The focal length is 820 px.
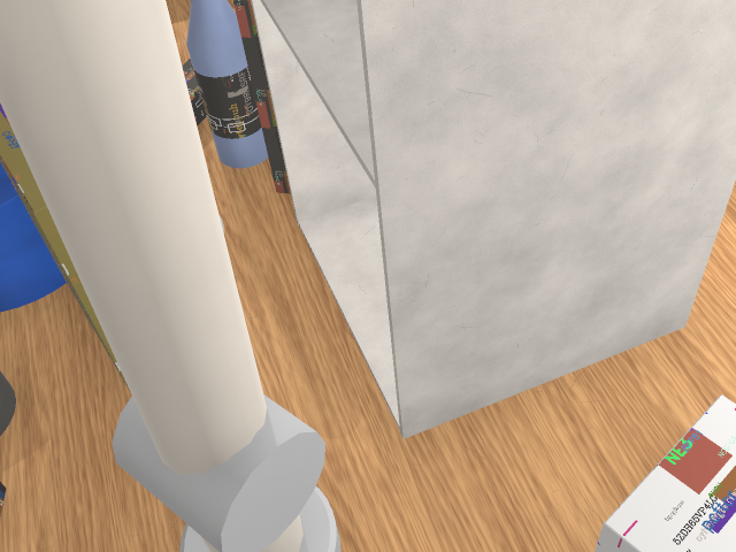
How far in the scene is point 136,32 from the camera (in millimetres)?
258

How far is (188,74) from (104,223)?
0.667 meters

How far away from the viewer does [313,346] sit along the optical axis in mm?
705

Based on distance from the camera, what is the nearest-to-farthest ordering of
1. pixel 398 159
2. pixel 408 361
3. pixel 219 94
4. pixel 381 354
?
pixel 398 159
pixel 408 361
pixel 381 354
pixel 219 94

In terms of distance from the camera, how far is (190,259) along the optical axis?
0.327m

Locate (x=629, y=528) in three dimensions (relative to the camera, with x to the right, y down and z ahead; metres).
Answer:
(0.160, 0.154, 0.501)

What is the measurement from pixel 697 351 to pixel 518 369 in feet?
0.523

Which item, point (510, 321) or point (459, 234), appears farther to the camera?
point (510, 321)

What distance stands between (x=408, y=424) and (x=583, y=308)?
0.518ft

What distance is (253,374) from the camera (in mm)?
414

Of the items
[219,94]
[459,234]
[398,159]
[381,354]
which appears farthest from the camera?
[219,94]

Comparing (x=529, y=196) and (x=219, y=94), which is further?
(x=219, y=94)

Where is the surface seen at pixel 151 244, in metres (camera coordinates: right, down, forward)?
(-0.082, -0.012, 0.310)

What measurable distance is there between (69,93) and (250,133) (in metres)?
0.588

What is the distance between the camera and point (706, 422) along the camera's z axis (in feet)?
1.784

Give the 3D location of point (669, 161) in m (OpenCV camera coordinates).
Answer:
(0.192, -0.073, 0.520)

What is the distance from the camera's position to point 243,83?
0.796 metres

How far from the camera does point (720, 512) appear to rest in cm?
50.3

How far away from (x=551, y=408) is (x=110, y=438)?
1.160ft

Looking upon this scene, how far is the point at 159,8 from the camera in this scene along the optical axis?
0.878ft

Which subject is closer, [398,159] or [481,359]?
[398,159]

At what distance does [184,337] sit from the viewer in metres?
0.350

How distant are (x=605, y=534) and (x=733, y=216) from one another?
0.386m
